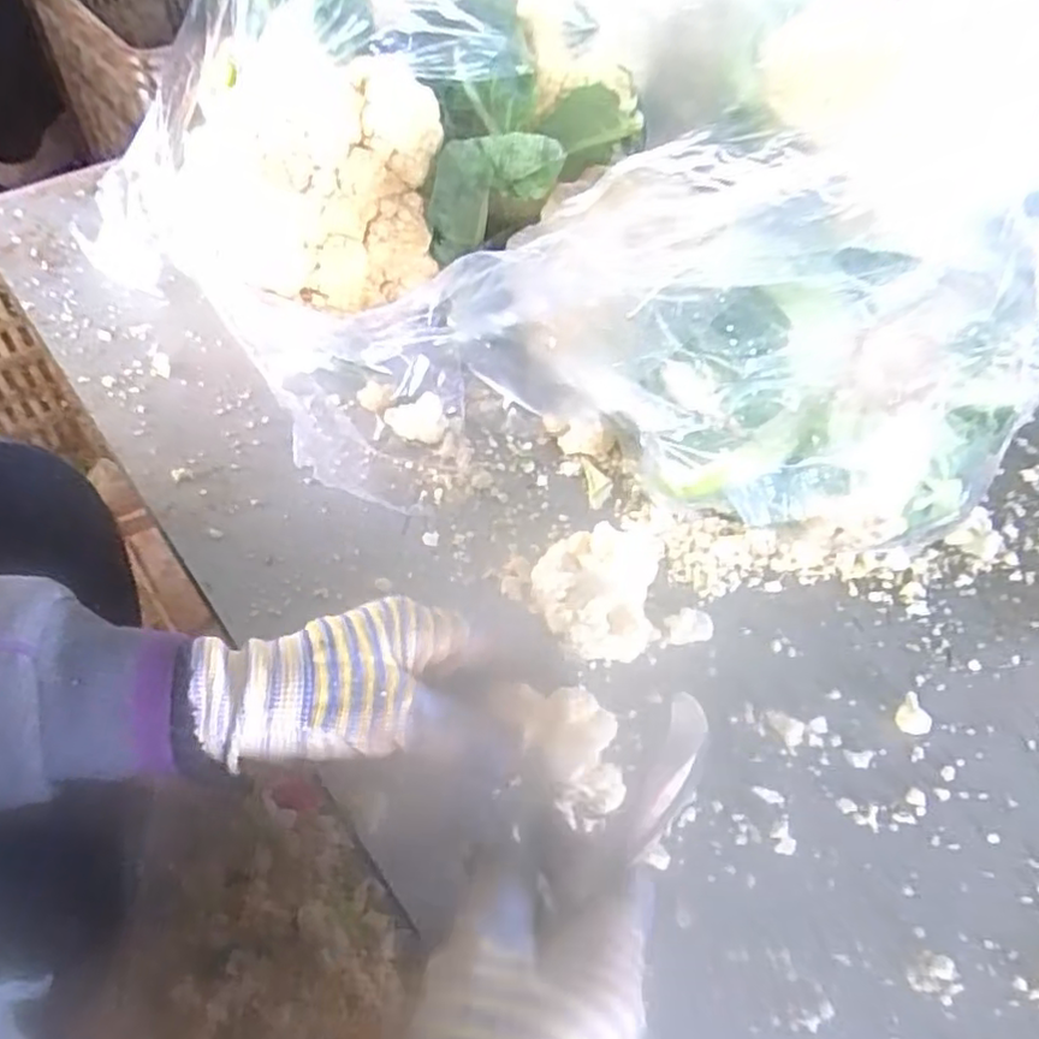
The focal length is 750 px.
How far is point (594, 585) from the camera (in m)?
0.35
